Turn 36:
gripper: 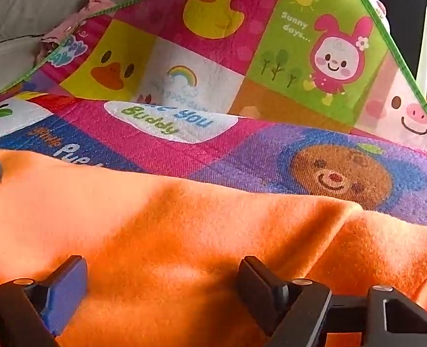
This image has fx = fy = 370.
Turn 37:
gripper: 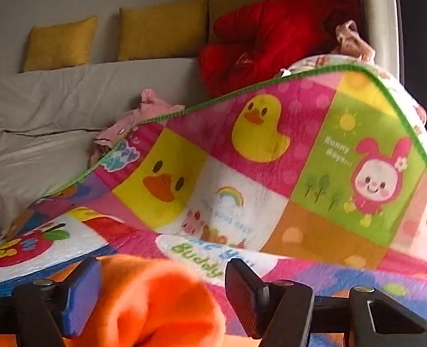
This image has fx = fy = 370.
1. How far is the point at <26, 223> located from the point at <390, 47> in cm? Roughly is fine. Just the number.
101
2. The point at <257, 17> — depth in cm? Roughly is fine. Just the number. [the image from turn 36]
54
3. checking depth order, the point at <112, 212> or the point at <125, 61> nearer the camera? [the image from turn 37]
point at <112, 212>
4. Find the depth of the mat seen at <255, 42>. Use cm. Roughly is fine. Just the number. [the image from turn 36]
56
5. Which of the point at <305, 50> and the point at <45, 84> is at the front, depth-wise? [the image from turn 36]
point at <305, 50>
